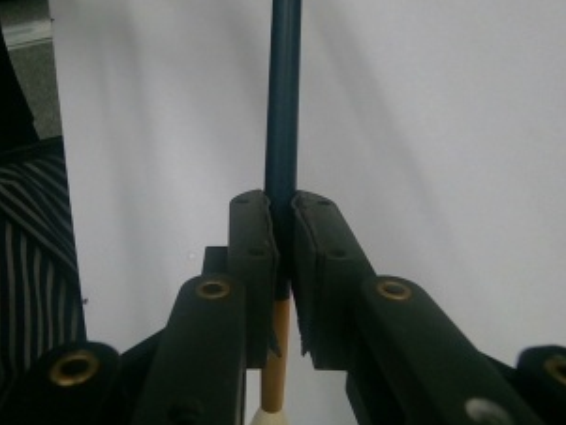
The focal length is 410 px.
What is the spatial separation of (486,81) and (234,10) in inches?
6.40

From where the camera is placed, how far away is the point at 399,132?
0.233 m

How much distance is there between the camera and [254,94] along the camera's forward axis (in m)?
0.238

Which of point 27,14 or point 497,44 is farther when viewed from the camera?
point 27,14

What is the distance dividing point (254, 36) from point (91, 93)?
0.351ft

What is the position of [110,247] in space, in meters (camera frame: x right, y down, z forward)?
(-0.085, 0.017, 0.193)

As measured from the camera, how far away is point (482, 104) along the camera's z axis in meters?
0.245

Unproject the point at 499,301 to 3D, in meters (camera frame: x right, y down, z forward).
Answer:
(0.098, 0.041, 0.195)

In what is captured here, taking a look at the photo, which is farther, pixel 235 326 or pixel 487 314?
pixel 487 314

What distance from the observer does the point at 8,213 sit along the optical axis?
0.283m

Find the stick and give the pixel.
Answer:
[283, 89]

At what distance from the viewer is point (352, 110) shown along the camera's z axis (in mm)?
238

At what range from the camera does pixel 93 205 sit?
20.2cm

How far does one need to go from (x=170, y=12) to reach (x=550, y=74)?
0.782 ft

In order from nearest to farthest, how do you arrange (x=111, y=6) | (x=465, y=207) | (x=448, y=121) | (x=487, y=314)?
(x=487, y=314) → (x=465, y=207) → (x=448, y=121) → (x=111, y=6)

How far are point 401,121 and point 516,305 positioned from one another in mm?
110

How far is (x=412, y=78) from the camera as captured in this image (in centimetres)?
25.1

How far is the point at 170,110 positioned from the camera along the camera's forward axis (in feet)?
0.754
